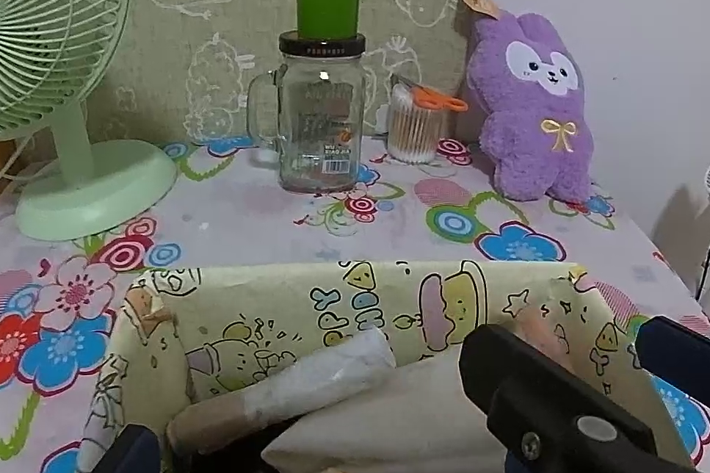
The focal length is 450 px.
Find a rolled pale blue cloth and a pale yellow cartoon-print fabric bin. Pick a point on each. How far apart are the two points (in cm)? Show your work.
Rolled pale blue cloth: at (317, 379), depth ~ 17.2 cm
Pale yellow cartoon-print fabric bin: at (295, 297), depth ~ 17.6 cm
Gap across the image ~ 3.2 cm
Depth gap = 17.6 - 17.2 = 0.4 cm
Straight-line distance = sqrt(gap across the image**2 + depth gap**2) = sqrt(3.2**2 + 0.4**2) = 3.2 cm
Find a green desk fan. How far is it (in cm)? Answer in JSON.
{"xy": [9, 34], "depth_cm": 19.6}
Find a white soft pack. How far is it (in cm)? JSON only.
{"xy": [399, 430], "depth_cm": 14.2}
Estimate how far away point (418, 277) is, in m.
0.178
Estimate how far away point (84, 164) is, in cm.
37.2
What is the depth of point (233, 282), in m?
0.169
